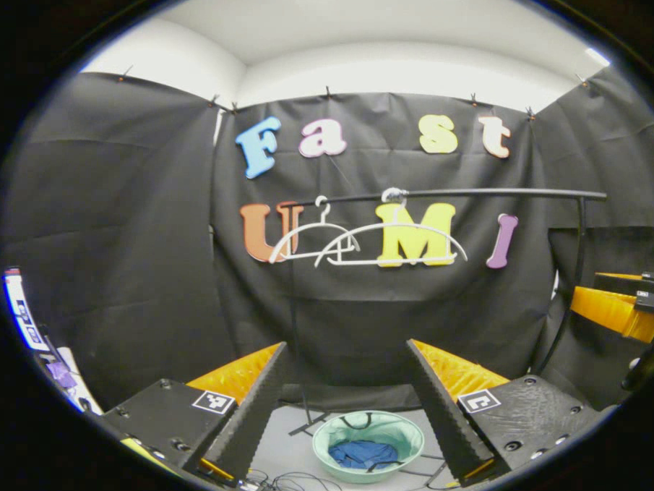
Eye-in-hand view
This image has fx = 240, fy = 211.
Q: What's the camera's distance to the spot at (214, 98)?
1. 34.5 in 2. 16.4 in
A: 1
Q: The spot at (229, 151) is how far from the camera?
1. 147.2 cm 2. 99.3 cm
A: 2
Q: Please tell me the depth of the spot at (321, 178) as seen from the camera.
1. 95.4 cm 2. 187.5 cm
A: 1
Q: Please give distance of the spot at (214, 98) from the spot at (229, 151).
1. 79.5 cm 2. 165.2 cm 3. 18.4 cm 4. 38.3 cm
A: 4
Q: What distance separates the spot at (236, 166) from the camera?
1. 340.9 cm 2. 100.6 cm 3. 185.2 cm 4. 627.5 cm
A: 2
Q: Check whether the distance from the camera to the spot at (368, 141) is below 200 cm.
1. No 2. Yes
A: 2
